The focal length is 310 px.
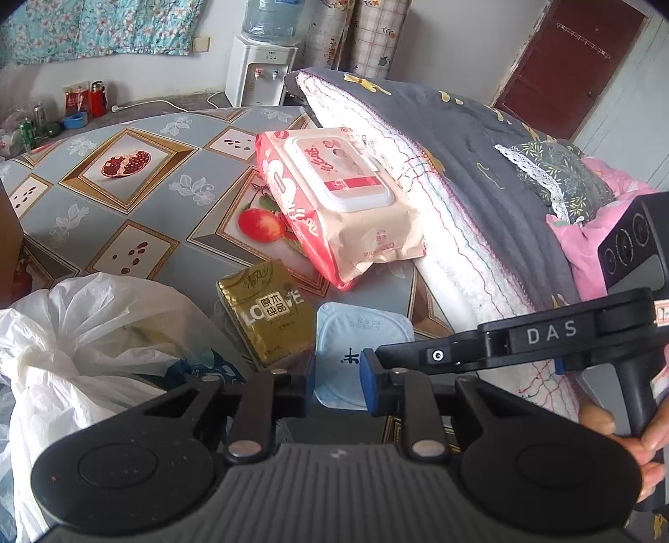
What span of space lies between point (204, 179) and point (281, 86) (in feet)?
4.394

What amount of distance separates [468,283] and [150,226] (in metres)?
0.295

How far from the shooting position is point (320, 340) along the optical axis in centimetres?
16.4

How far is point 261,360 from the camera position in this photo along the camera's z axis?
0.190 meters

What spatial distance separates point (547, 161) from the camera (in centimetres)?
47.1

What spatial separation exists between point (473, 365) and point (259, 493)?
10.7cm

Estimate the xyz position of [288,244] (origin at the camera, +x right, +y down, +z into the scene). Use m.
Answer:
(-0.046, -0.037, 0.286)

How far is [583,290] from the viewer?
1.118 feet

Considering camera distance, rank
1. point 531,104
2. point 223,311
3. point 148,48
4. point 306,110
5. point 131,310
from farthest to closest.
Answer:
point 531,104, point 148,48, point 306,110, point 223,311, point 131,310

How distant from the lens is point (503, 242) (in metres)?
0.310

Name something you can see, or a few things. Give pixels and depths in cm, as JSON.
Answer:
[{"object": "folded quilt", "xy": [481, 176], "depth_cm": 40.8}]

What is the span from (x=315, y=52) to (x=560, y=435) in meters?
1.748

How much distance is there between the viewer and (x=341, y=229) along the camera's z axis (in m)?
0.252

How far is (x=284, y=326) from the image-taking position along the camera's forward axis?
0.673ft

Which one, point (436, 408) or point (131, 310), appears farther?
point (131, 310)

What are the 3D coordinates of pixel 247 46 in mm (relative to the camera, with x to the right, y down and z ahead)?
(-407, -1073, 1053)

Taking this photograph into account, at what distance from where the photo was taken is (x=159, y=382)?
0.411 ft

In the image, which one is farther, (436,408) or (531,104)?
(531,104)
